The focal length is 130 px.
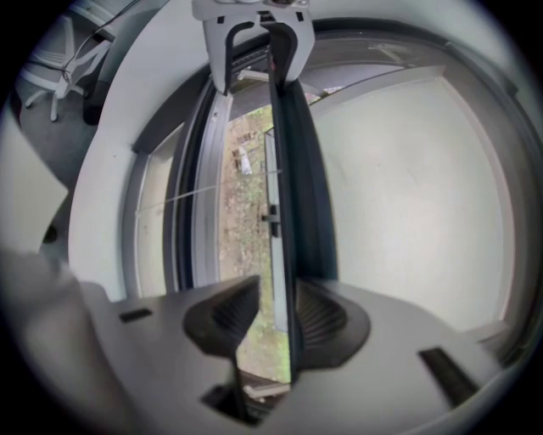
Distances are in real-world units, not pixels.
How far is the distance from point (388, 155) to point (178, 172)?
1.580 ft

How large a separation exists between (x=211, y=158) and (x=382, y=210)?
438 mm

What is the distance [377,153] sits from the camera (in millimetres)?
276

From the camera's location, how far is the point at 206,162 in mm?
240

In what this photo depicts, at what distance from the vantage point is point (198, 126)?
21.7 cm

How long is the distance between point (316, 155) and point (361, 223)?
0.275 meters

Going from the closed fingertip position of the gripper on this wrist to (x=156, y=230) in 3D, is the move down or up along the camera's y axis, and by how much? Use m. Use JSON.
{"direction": "down", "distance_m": 0.044}

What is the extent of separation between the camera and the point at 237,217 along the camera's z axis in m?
1.601

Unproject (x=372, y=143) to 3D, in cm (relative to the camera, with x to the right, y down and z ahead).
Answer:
(27.8, -20.3, 28.4)

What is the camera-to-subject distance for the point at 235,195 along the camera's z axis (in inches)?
64.27

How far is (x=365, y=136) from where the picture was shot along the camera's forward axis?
11.69 inches

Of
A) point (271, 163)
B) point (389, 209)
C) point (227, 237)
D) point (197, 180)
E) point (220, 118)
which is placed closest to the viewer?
point (197, 180)

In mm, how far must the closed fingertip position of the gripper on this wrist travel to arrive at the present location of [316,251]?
49

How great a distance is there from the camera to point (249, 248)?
1.627 m

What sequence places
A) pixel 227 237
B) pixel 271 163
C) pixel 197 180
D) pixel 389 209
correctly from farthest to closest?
pixel 227 237 → pixel 271 163 → pixel 389 209 → pixel 197 180

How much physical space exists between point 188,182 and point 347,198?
1.238ft

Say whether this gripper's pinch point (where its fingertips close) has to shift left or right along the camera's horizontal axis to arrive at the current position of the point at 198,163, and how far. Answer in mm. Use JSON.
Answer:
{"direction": "left", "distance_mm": 131}

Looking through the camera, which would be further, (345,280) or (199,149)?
(345,280)

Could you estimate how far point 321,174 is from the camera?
0.111 metres

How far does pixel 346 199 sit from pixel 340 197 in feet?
0.058

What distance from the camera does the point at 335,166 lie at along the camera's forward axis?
35.6 centimetres

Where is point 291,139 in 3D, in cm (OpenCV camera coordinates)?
(1.8, -7.9, 12.4)

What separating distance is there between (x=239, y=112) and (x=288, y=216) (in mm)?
601

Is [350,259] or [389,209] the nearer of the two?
[389,209]

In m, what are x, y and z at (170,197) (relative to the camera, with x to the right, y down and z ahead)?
(-0.185, -0.030, 0.192)

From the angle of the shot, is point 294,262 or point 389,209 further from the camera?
point 389,209

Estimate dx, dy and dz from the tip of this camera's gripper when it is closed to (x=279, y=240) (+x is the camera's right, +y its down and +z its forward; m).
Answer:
(0.026, 0.039, 0.332)
